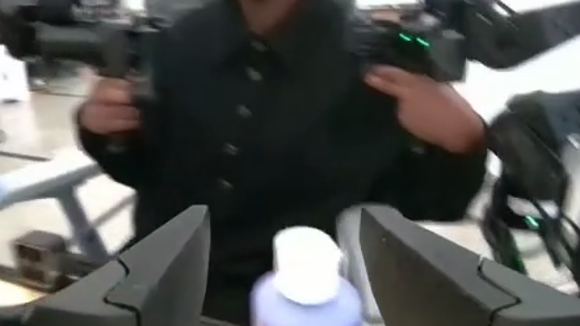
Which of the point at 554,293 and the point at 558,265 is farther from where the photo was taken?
the point at 558,265

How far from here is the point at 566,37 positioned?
393mm

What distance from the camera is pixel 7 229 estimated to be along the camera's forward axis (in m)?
1.92

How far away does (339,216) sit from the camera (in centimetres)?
64.1

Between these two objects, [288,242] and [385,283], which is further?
[288,242]

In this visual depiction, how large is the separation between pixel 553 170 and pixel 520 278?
1.434 feet

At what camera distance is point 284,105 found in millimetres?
589

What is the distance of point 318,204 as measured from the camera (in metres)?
0.63

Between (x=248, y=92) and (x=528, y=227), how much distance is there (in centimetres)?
36.9

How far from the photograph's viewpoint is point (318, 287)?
18.5cm

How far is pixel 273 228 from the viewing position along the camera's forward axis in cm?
64.2

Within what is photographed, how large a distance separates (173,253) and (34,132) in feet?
13.00

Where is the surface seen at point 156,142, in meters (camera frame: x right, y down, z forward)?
(-0.203, -0.032, 0.628)

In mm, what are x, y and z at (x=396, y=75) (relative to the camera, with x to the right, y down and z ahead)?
(123, -103, 507)

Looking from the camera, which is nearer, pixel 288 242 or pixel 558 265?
pixel 288 242

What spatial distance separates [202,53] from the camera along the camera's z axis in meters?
0.59
